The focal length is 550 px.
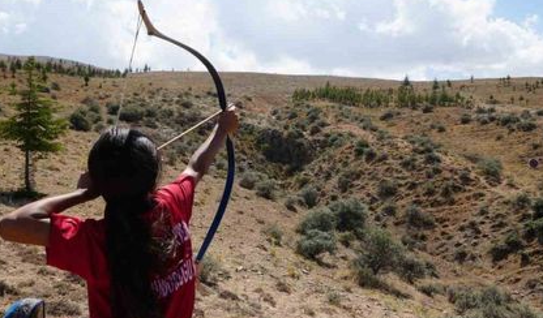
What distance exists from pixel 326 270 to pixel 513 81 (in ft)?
225

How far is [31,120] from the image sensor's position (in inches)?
709

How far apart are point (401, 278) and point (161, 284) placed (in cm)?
1671

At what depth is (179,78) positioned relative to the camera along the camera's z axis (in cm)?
6961

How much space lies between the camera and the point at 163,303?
209 centimetres

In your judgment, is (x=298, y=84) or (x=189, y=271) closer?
(x=189, y=271)

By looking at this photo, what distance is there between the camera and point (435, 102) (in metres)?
48.2

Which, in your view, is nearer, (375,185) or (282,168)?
(375,185)

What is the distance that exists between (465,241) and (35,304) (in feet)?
77.4

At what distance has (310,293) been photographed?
12.4 meters

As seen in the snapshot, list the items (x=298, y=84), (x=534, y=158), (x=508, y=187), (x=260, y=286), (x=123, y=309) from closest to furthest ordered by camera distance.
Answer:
(x=123, y=309), (x=260, y=286), (x=508, y=187), (x=534, y=158), (x=298, y=84)

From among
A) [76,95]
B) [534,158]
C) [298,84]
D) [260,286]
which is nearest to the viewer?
[260,286]

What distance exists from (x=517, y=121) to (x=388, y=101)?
616 inches

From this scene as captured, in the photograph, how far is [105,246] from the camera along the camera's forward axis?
6.51 ft

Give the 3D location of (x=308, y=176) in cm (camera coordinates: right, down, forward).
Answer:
(237, 111, 3461)

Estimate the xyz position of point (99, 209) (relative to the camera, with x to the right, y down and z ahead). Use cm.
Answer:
(-527, 154, 1696)

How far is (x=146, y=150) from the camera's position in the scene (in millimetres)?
2028

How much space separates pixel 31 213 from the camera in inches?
78.9

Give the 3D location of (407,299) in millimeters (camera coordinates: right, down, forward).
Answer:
(3782, 3882, 15104)

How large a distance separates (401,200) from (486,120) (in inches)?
649

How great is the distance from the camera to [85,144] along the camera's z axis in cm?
2746

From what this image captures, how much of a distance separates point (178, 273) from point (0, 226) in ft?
2.18

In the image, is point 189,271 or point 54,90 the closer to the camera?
point 189,271
